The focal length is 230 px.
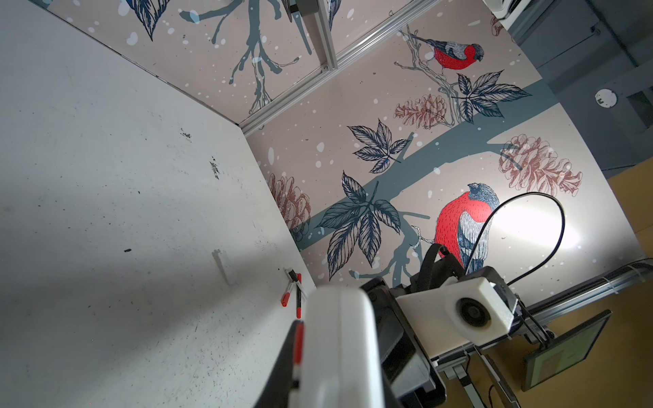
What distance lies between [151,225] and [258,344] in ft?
0.857

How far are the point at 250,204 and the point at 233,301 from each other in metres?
0.293

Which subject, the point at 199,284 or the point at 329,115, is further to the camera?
the point at 329,115

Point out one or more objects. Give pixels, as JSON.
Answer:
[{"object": "remote control", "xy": [339, 339]}]

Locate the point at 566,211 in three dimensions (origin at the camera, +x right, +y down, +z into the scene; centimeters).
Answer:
(72.9, 3.5, 69.2)

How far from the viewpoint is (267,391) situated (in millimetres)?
63

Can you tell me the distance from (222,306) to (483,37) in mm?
1030

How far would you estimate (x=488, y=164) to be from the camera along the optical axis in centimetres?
73.9

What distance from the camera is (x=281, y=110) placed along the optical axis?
90.5 cm

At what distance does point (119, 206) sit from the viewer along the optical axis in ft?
1.001

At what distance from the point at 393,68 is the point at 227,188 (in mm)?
680

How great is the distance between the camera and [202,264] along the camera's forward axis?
1.269 ft

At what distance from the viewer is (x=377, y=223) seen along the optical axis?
81.3 cm

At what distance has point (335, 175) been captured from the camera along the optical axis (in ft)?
2.794

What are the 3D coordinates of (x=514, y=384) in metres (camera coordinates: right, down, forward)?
(0.610, 0.557, 0.737)

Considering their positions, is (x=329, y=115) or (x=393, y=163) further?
(x=329, y=115)

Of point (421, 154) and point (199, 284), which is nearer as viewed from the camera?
point (199, 284)

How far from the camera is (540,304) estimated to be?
0.704m
